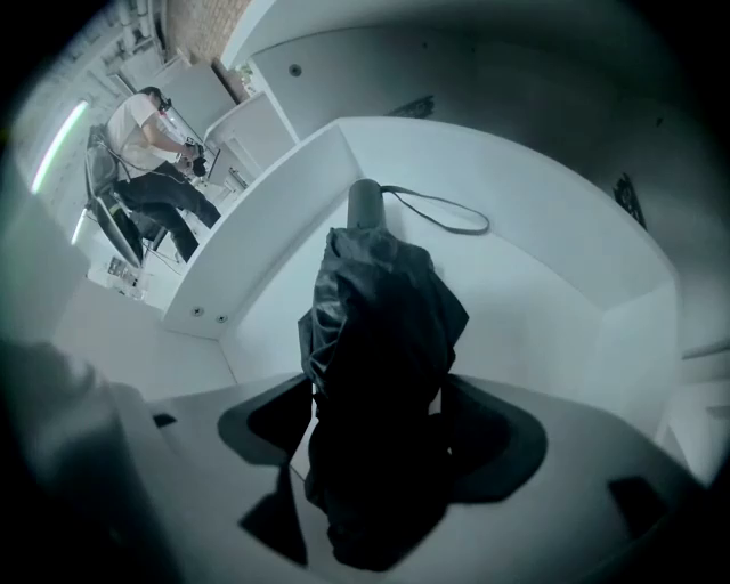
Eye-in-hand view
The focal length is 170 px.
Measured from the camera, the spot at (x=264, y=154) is forty-nine centimetres away.
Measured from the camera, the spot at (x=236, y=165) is ninety centimetres away.
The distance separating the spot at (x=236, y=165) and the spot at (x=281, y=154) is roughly eighty centimetres.
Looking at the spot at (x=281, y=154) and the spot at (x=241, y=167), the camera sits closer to the spot at (x=281, y=154).
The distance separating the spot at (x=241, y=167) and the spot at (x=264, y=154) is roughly seventy-seven centimetres.
